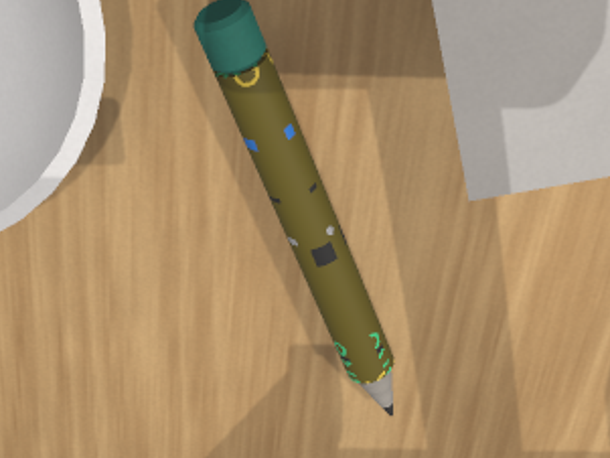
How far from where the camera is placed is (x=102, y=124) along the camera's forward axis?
210mm

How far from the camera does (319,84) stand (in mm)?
205

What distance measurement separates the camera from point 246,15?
190 millimetres

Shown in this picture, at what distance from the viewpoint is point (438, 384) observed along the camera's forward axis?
0.246 m

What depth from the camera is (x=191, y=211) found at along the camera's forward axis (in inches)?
8.71

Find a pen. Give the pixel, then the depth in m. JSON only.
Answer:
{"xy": [296, 191], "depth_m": 0.207}

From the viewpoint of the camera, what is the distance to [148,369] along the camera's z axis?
9.65 inches
